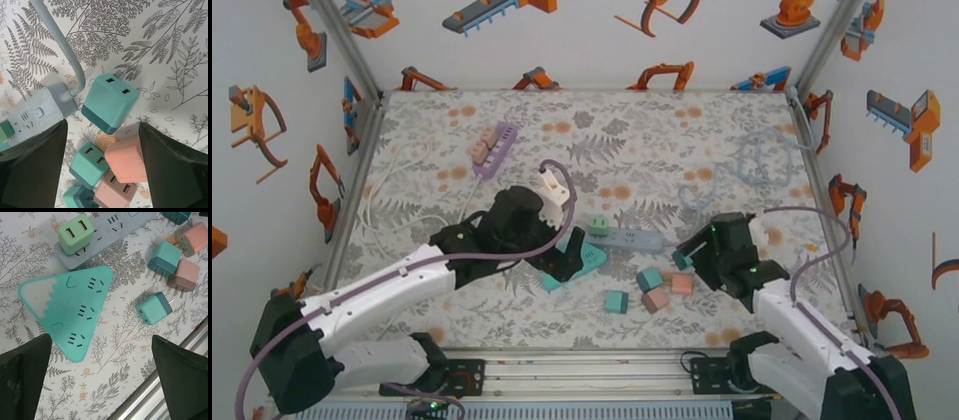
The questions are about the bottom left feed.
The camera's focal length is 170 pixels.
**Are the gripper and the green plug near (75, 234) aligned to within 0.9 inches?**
No.

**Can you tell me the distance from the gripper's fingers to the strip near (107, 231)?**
18.0 centimetres.

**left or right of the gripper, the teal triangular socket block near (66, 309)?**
Left.

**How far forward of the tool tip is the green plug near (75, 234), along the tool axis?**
12.1 centimetres.

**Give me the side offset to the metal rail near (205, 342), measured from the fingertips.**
20.4 centimetres right.

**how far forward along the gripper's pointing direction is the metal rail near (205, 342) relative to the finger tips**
9.4 centimetres.

